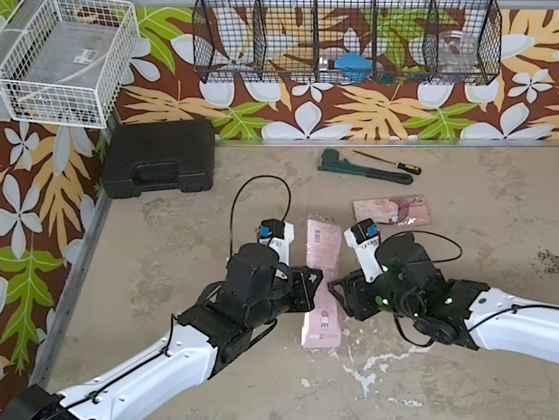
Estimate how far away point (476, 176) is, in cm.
117.5
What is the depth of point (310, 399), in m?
0.853
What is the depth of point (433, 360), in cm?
89.7
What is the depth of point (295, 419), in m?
0.834
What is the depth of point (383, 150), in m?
1.228
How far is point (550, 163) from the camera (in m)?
1.228
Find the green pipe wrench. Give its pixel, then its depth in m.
(330, 160), 1.182 m
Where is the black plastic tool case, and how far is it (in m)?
(150, 155), 1.196 m
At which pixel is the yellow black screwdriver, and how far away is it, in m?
(407, 167), 1.172 m
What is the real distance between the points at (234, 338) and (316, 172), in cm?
60.4
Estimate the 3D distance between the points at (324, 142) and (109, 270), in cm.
58.1
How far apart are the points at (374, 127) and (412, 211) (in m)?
0.259
